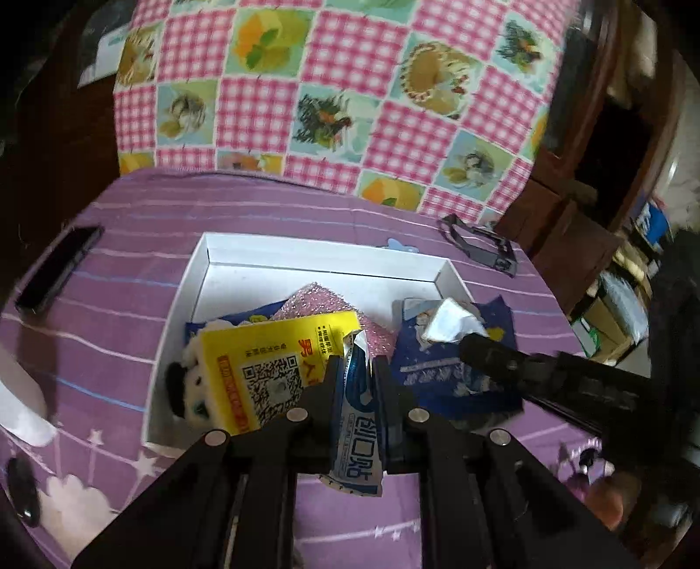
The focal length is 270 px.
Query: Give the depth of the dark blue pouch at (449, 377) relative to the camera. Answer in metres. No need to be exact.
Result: 0.16 metres.
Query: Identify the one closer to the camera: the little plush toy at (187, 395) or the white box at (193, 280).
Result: Should be the little plush toy.
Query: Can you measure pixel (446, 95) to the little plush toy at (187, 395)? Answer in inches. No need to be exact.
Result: Looks like 18 inches.
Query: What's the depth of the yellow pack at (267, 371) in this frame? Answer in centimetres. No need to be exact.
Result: Looks like 12 centimetres.
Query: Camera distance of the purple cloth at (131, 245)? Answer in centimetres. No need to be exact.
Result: 24 centimetres, roughly.
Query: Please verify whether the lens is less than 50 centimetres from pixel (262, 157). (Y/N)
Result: Y
